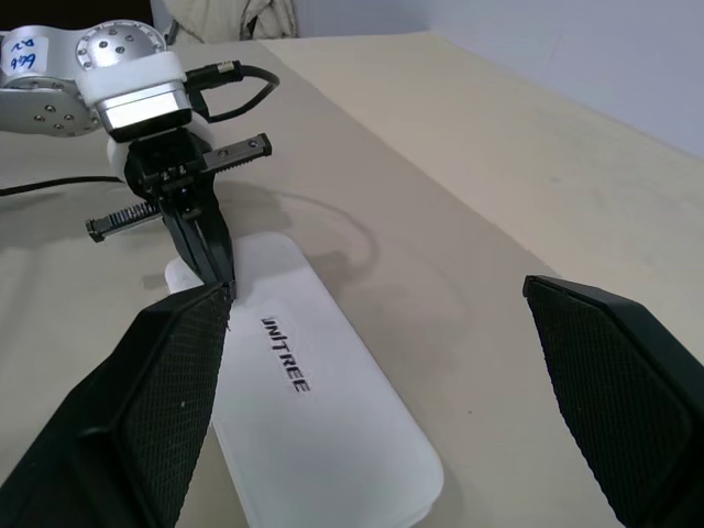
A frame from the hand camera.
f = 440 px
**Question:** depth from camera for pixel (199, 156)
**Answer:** 25 cm.

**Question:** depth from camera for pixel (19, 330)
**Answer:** 25 cm.

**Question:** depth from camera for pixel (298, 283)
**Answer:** 28 cm.

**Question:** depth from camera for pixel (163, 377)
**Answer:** 7 cm.

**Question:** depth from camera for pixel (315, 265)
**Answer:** 32 cm.

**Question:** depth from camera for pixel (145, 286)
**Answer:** 29 cm.

